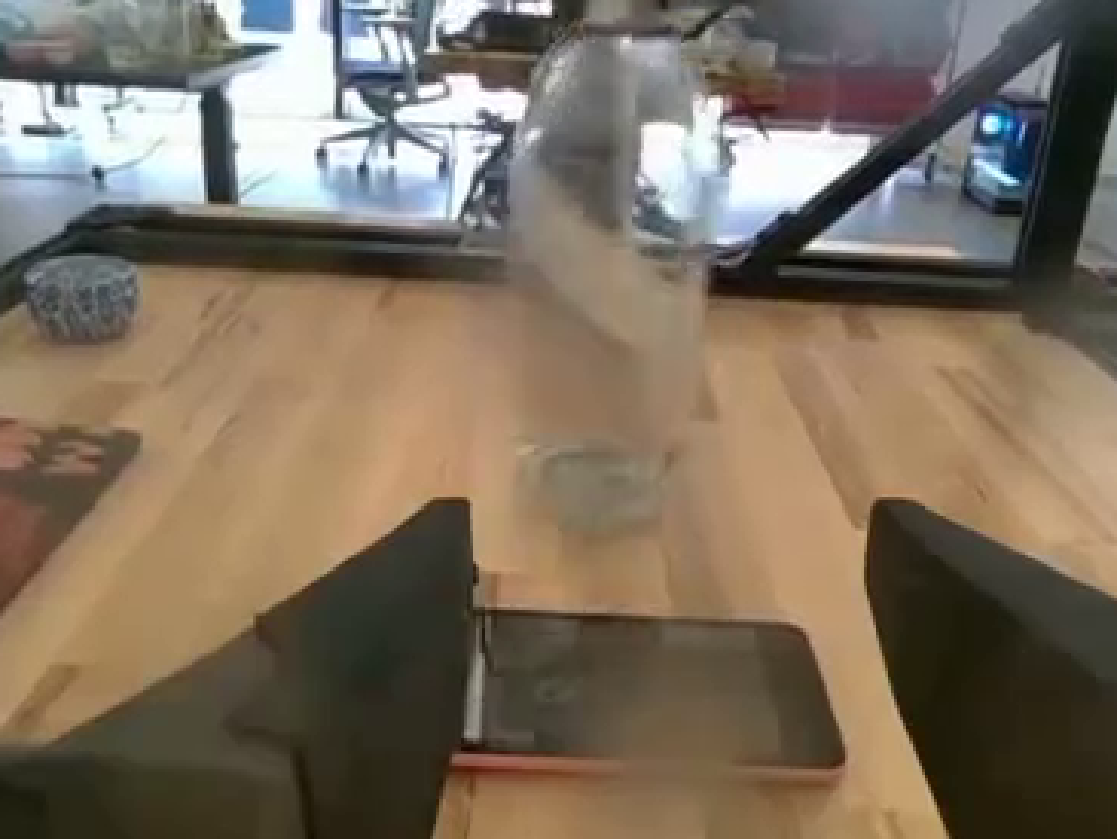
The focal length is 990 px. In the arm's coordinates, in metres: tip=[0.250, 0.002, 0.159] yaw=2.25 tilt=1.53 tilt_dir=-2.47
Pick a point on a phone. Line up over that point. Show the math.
Phone: at (645, 694)
Spot straight below the gripper: below the image
Error right in the image ~ 0.017 m
Error up in the image ~ 0.177 m
Image right, in the arm's axes = (cos(yaw), sin(yaw)) = (cos(2.25), sin(2.25)) = (-0.628, 0.778)
Image up, in the arm's axes = (-sin(yaw), cos(yaw)) = (-0.778, -0.628)
Move = error right * image right + error up * image up = 0.017 * (-0.628, 0.778) + 0.177 * (-0.778, -0.628) = (-0.148, -0.098) m
New position = tip + move = (0.250, 0.002) + (-0.148, -0.098) = (0.102, -0.096) m
Length of the move = sqrt((-0.148)**2 + (-0.098)**2) = 0.178 m
Already lined up (within 0.02 m)? 0.178 >= 0.02, so no
